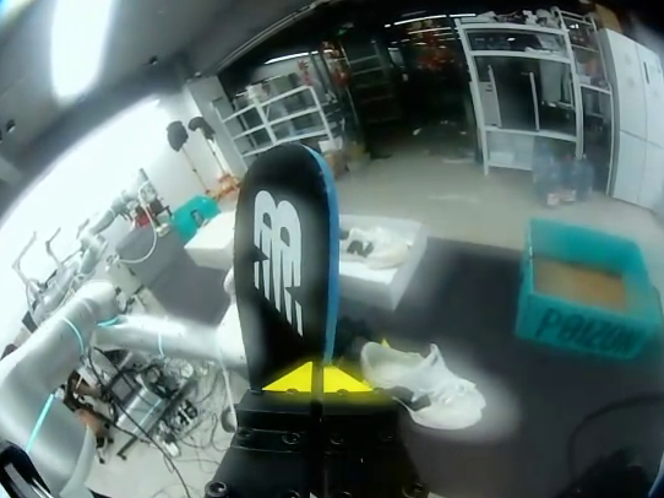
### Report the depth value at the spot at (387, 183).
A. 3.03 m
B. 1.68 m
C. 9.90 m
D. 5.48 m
A

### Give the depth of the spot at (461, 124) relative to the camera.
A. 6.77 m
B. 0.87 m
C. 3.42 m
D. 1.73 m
C

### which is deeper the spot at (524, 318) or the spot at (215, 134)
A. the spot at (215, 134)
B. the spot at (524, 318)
A

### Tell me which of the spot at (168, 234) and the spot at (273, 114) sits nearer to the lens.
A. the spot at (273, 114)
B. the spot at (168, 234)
B

